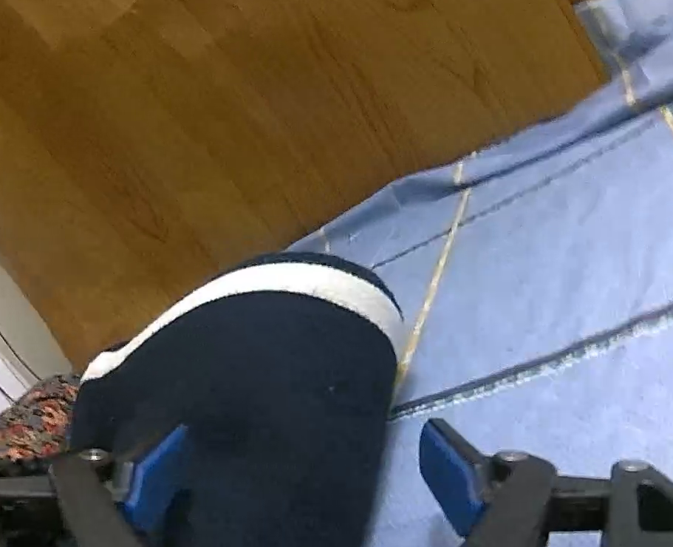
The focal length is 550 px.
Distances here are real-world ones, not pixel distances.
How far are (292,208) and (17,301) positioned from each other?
54.5 cm

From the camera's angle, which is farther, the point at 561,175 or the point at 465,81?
the point at 465,81

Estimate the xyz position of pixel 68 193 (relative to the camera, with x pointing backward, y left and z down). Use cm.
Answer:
(-60.5, 32.4, -10.2)

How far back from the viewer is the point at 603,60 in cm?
33.2

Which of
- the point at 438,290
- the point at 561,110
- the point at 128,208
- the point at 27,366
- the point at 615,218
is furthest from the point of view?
the point at 27,366

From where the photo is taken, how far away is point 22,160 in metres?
0.604

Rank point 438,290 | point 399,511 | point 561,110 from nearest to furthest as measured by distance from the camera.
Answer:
point 399,511
point 438,290
point 561,110

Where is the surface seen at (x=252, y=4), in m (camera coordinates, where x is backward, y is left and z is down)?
(-0.416, 0.067, -0.227)

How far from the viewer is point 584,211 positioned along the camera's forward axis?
242 millimetres

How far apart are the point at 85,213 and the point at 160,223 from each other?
118mm

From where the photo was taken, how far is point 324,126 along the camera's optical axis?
455 millimetres

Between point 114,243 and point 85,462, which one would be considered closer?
point 85,462

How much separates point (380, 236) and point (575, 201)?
189mm

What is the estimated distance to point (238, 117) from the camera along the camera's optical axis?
0.477 meters

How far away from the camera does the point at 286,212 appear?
51.1 centimetres

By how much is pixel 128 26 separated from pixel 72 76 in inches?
3.97

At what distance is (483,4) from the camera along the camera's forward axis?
354mm

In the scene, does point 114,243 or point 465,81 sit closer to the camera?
point 465,81

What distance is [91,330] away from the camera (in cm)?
71.7

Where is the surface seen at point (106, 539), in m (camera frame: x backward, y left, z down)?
(-0.063, 0.031, 0.036)

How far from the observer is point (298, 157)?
0.479 metres

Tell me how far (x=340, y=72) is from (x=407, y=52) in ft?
0.192

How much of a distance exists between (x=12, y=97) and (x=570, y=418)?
0.665 meters
